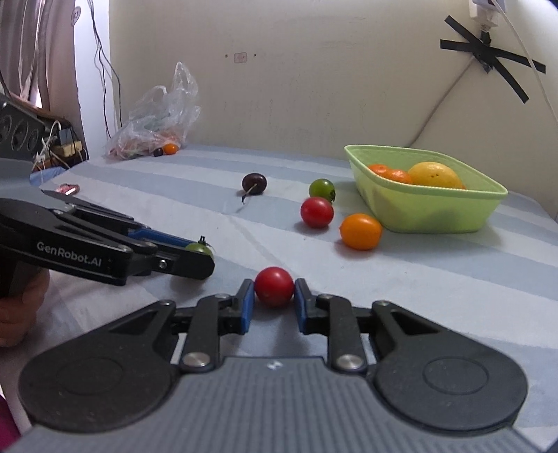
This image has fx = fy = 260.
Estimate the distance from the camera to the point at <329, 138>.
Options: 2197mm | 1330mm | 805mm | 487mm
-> 487mm
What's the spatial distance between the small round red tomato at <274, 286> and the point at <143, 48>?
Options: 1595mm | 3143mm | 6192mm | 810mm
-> 810mm
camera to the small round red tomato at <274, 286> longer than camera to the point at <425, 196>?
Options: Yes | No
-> No
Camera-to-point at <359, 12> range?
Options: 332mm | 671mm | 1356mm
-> 332mm
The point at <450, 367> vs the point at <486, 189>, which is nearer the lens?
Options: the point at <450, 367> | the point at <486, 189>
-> the point at <450, 367>
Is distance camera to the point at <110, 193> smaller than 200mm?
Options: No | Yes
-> No
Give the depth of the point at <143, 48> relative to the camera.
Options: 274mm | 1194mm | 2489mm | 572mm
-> 572mm
